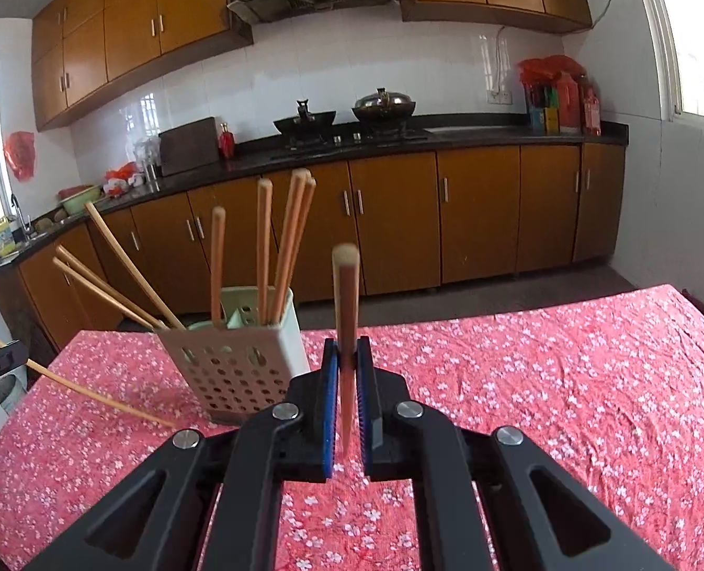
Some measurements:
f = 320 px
(1) From the camera, how far is the spot at (605,178)? I need it in m. Number only.
Solution: 1.27
(2) Under 0.7m from the camera, the spot at (486,307)? Write 1 for yes and 0 for no.
Solution: 0
(3) Estimate the distance from the camera to the spot at (179,239). I need it in m. Number only.
Solution: 1.45
(4) How long would a straight line from the spot at (142,70) to the spot at (285,537) be? I need it in m. Number only.
Solution: 2.09
(5) Depth estimate for the spot at (142,70), please. I need it in m. Number only.
Solution: 1.23
(6) What depth does the camera see the spot at (285,537) at? I need it in m. Number only.
Solution: 0.21
(7) Tell me the distance from the camera to the spot at (245,183). I need it in m. Number only.
Solution: 1.32
(8) In this picture, how far from the camera is the spot at (277,79)? I need it in m. Number only.
Solution: 1.57
